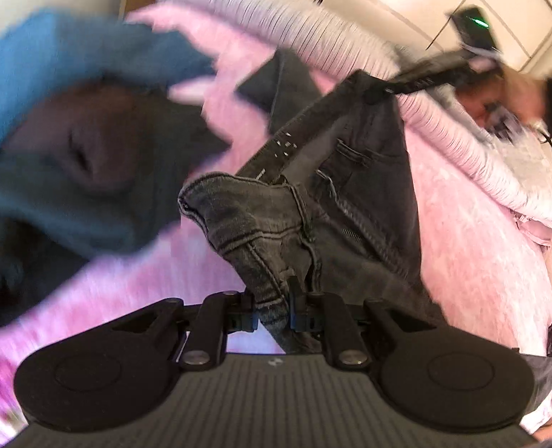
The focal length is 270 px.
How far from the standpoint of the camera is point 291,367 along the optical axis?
6.2cm

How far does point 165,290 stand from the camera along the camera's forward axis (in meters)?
0.24

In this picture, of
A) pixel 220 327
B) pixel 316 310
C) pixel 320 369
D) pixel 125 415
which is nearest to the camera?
pixel 125 415

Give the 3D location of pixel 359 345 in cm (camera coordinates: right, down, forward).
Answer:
(2.4, 3.5, 6.9)

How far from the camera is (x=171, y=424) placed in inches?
1.58

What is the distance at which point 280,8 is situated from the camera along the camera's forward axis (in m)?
0.52

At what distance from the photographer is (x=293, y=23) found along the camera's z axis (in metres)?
0.53

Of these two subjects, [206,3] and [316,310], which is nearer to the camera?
[316,310]

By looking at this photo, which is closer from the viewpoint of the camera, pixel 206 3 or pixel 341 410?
pixel 341 410

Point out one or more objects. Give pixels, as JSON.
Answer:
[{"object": "grey jeans", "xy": [334, 188]}, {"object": "person", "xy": [509, 106]}]

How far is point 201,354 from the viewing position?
6.6cm

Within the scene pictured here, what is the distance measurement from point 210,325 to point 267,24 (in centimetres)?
68.9

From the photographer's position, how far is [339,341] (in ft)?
0.24

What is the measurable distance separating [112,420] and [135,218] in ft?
0.73

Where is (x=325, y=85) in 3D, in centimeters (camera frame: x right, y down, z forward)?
(11.9, -33.5, 57.8)

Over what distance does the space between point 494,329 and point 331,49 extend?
0.81 meters

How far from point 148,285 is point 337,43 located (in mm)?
670

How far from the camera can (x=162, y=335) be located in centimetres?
7.4
